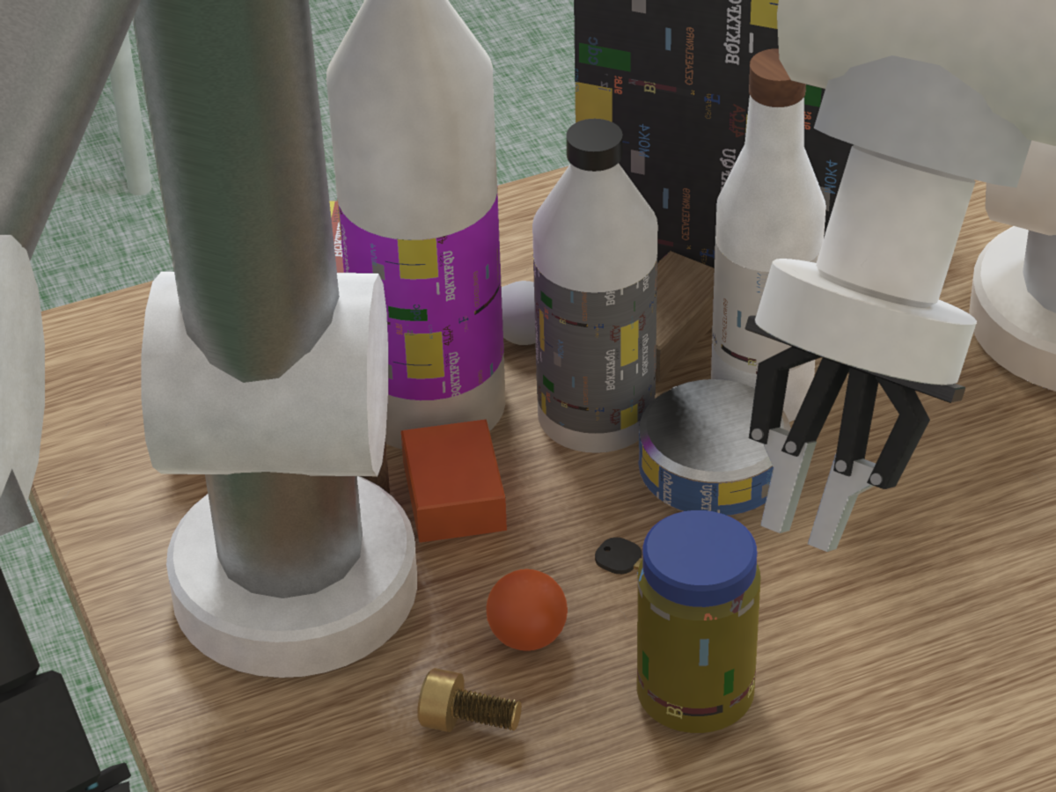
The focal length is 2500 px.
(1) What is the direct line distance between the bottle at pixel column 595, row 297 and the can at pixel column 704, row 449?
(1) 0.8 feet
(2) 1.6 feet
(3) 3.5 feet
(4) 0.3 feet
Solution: 4
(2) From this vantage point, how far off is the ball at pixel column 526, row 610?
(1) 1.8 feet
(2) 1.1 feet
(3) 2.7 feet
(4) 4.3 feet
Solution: 4
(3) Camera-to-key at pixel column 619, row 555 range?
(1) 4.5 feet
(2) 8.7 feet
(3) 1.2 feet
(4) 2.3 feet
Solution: 1
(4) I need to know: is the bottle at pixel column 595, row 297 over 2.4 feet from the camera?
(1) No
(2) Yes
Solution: 2
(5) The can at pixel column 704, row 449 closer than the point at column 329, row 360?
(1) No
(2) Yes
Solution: 1
